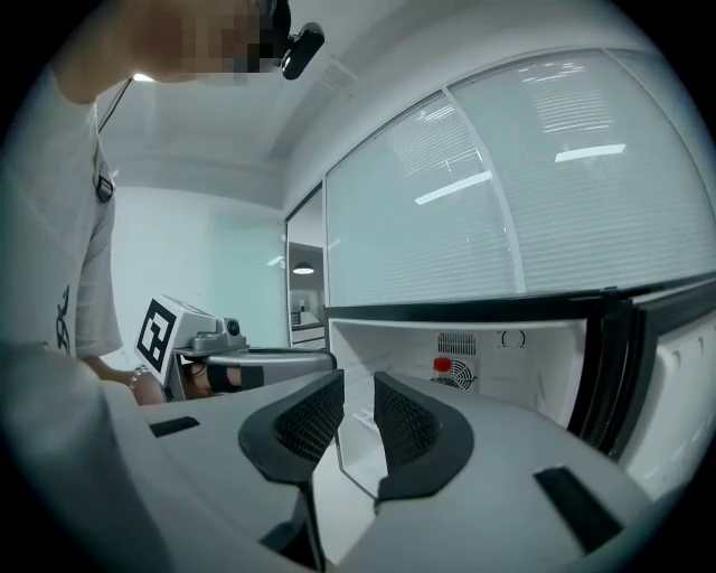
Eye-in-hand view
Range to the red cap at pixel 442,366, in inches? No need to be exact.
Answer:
10 in
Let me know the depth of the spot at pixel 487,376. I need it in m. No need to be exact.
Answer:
0.27 m
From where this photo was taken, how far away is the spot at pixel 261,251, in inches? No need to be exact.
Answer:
67 in
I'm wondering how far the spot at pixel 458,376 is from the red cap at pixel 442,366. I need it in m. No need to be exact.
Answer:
0.13 m
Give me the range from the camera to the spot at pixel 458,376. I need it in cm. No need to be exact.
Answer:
32 cm
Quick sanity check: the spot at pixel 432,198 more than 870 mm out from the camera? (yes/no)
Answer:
no
